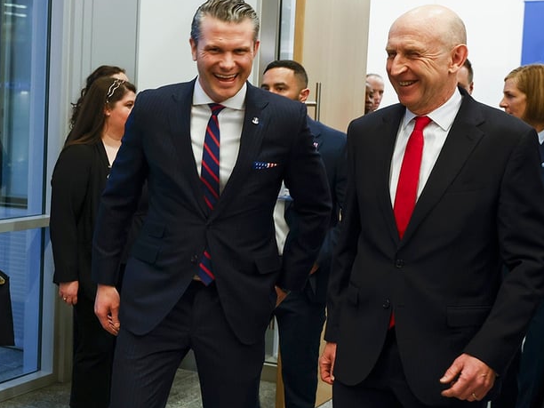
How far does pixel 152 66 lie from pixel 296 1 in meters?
1.30

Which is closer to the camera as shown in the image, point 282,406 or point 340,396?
point 340,396

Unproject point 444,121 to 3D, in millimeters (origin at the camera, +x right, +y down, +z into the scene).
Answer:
(413, -199, 2169)

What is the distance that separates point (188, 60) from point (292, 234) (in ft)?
8.02

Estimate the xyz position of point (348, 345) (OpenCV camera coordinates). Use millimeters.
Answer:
(186, 347, 2210)

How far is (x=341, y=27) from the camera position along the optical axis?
4469 millimetres

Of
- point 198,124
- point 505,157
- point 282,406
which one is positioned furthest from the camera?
point 282,406

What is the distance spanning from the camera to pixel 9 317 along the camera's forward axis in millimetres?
3634

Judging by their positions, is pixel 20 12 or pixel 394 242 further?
pixel 20 12

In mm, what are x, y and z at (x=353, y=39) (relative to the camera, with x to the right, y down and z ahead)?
(422, -853, 4663)

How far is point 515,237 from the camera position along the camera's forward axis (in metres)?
2.05

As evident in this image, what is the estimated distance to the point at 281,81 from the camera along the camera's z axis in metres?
3.80

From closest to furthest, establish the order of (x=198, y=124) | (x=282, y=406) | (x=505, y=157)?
(x=505, y=157), (x=198, y=124), (x=282, y=406)

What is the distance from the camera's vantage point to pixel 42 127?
15.1 feet

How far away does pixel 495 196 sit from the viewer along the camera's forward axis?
82.0 inches

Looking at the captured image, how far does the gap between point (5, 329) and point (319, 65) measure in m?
1.86

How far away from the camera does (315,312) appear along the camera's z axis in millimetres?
3644

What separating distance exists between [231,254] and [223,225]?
0.27 ft

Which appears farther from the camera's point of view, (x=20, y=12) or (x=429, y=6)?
(x=20, y=12)

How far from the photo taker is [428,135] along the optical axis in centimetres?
218

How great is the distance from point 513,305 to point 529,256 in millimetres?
117

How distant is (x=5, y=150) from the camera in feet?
14.5

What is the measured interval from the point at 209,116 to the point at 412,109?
587 mm
